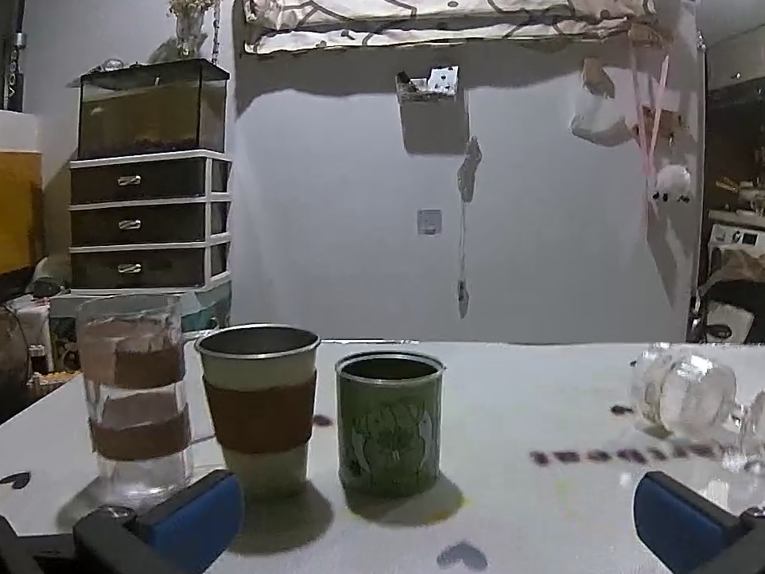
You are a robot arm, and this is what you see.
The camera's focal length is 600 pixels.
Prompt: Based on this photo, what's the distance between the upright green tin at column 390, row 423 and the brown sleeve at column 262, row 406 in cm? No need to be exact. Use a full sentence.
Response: distance from the upright green tin to the brown sleeve is roughly 8 cm

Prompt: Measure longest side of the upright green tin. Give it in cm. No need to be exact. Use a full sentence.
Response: The span of the upright green tin along its longest direction is 10 cm.

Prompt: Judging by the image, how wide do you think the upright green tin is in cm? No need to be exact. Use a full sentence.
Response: A grasp on the upright green tin requires a jaw opening of about 7 cm.

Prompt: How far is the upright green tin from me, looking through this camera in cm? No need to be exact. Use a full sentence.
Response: From the viewpoint of this photo, the upright green tin is 37 cm away.

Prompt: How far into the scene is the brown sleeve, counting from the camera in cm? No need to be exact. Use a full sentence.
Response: From the lens, the brown sleeve is about 35 cm away.

